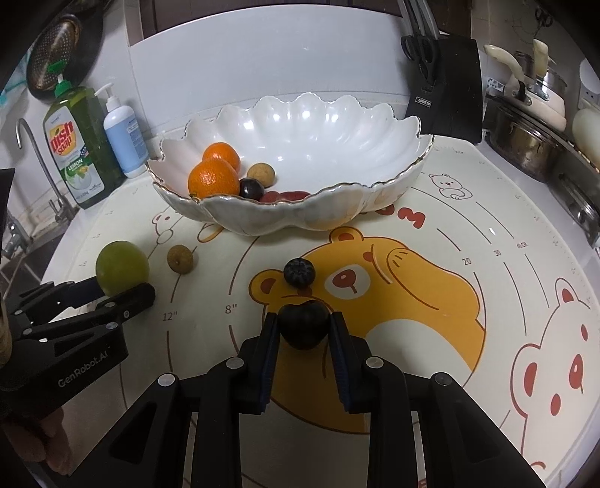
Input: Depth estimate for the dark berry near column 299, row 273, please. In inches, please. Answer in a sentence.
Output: In camera coordinates, the dark berry near column 299, row 273 has a depth of 5.9 inches.
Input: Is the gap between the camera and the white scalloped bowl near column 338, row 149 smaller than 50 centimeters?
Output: Yes.
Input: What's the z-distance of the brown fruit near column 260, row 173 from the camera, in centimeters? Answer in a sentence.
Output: The brown fruit near column 260, row 173 is at a depth of 21.0 centimeters.
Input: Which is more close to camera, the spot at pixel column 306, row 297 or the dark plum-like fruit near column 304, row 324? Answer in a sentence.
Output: Out of the spot at pixel column 306, row 297 and the dark plum-like fruit near column 304, row 324, closest to the camera is the dark plum-like fruit near column 304, row 324.
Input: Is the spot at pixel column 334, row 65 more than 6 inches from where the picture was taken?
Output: Yes.
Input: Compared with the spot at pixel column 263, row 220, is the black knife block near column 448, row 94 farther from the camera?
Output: Yes.
